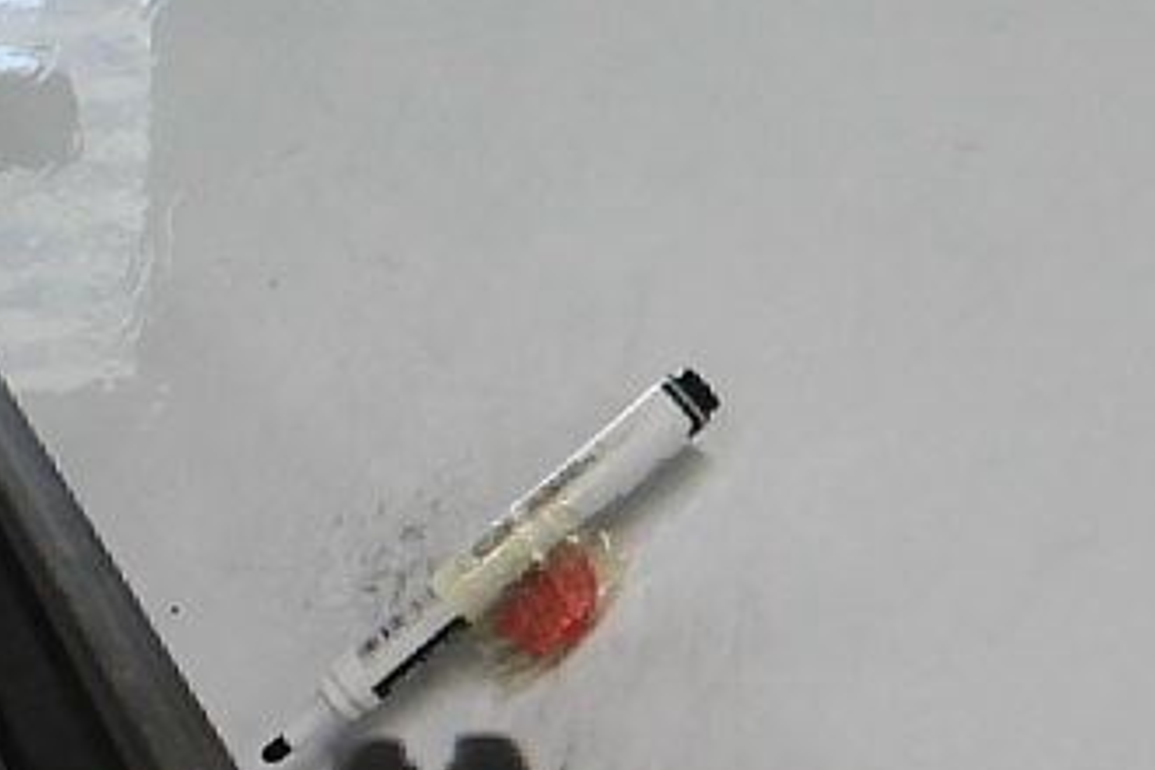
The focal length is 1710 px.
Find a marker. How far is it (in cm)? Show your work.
Position in the image: (680, 404)
Edges: (266, 759), (705, 384)
Span in the image = sqrt((705 - 266)^2 + (759 - 384)^2) = 577 px
True span: about 14.3 cm
Depth = focal length * true span / span in the image = 1710 * 14.3 / 577 = 42.4 cm
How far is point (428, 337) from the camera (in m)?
0.498
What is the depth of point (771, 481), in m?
0.405
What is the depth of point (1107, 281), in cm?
39.1
